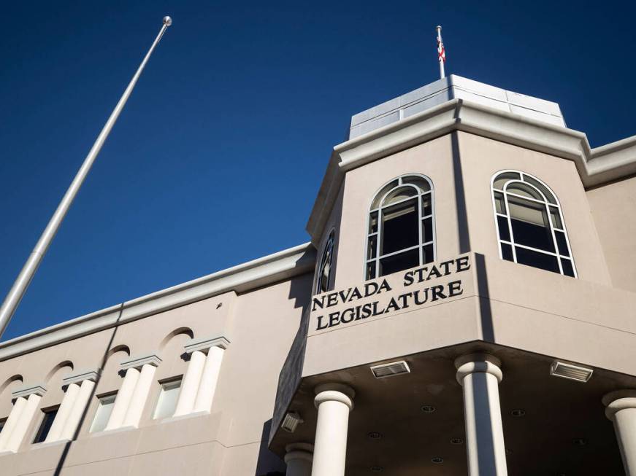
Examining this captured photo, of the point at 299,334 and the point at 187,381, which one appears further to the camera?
the point at 187,381

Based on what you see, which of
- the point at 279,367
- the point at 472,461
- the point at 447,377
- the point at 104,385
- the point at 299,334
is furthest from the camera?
the point at 104,385

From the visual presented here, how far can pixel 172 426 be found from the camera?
1552cm

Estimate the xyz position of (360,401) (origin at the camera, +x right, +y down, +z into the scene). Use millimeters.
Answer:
(742, 2865, 11120)

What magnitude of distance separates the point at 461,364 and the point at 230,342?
28.5ft

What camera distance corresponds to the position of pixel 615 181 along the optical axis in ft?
47.4

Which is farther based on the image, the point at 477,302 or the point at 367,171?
the point at 367,171

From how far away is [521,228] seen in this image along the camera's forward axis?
489 inches

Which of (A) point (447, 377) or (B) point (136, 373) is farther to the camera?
(B) point (136, 373)

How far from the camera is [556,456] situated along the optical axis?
11.7m

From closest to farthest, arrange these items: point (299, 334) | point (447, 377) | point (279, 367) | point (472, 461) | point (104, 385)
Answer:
point (472, 461) → point (447, 377) → point (299, 334) → point (279, 367) → point (104, 385)

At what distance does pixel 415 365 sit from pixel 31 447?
13288 millimetres

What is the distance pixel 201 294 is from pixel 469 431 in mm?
11213

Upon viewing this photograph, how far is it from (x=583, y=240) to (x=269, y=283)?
28.4ft

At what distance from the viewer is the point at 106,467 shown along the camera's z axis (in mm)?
15893

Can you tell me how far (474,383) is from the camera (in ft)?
31.0

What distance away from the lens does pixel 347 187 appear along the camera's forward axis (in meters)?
14.6

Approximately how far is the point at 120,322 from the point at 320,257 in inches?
308

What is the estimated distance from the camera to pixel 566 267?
38.8 feet

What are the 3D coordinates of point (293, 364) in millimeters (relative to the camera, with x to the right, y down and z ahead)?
(-481, 2449, 12316)

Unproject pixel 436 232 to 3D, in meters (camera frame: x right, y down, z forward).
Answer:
(2.25, -0.11, 12.08)

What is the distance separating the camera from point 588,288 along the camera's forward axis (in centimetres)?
1048

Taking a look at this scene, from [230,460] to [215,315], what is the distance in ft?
14.8
